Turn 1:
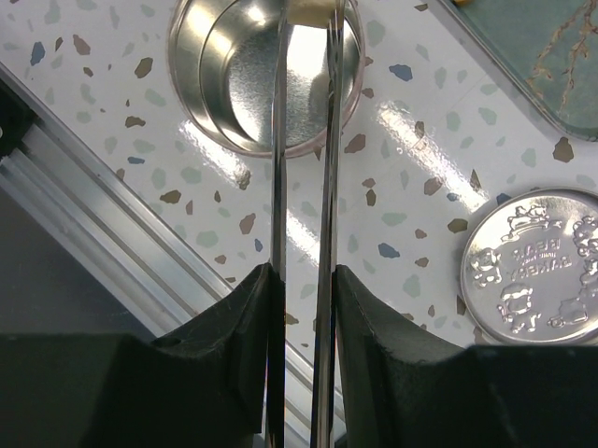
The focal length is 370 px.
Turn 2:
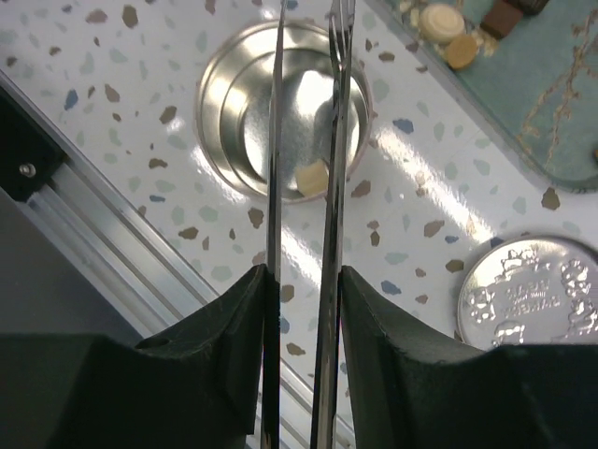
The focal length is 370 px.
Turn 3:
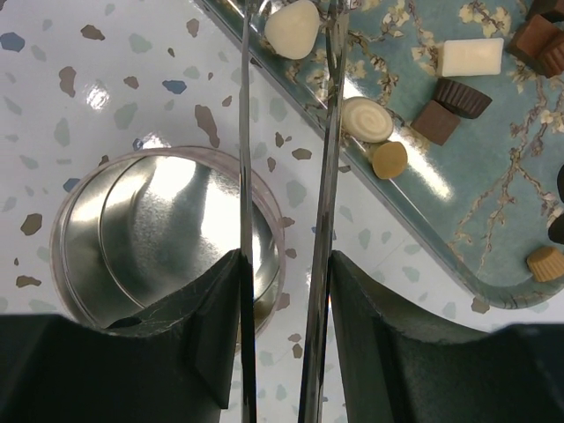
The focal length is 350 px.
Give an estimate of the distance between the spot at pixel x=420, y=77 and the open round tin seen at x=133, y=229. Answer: 9.0 in
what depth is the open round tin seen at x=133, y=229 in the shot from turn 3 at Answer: 9.9 in
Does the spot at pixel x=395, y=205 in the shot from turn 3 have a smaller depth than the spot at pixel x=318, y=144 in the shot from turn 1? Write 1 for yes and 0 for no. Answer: 1
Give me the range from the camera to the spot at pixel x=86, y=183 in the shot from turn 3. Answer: 7.6 in
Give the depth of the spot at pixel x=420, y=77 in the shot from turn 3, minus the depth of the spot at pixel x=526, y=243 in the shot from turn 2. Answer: -3.4 in
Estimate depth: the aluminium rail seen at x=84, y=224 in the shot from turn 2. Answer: 14.5 in
